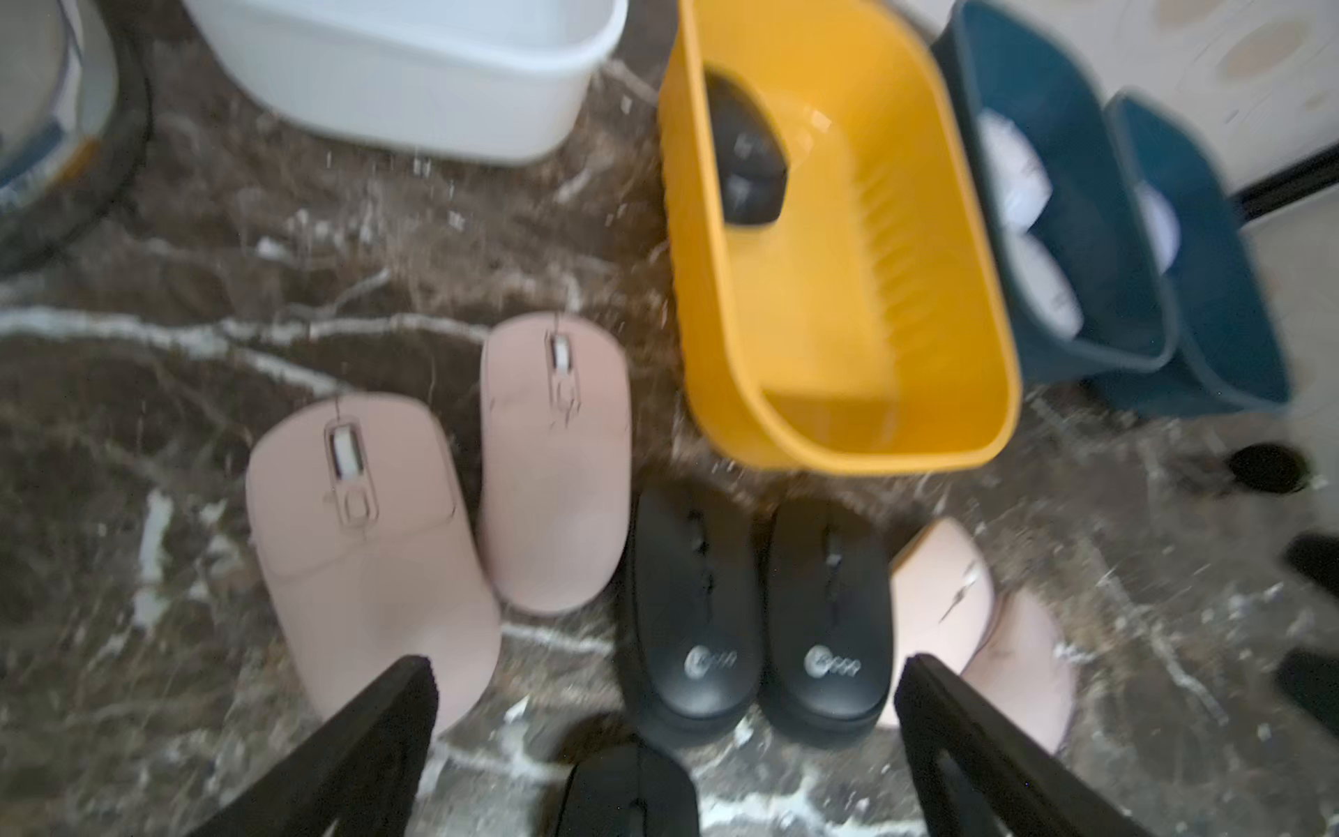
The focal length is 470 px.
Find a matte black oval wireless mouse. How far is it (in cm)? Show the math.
Location: (630, 794)
Endpoints: (566, 789), (694, 789)
Size in pixels = 694 - 566 = 128 px
True size ~ 4.8 cm
Depth = focal length * true size / size in pixels = 470 * 4.8 / 128 = 17.6 cm
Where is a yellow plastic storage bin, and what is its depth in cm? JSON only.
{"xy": [853, 364], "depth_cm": 27.5}
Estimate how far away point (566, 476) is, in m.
0.165
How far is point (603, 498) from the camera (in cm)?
17.3
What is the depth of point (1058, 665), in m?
0.231
